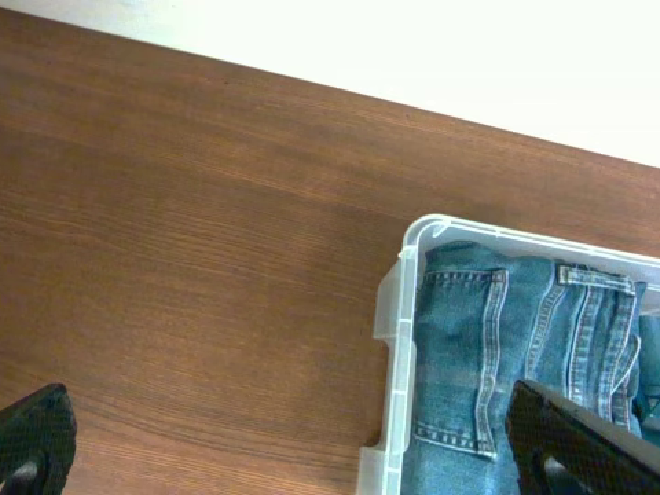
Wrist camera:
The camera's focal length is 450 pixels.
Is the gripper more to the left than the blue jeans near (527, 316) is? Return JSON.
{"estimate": true}

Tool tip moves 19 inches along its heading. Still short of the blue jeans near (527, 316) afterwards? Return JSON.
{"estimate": false}

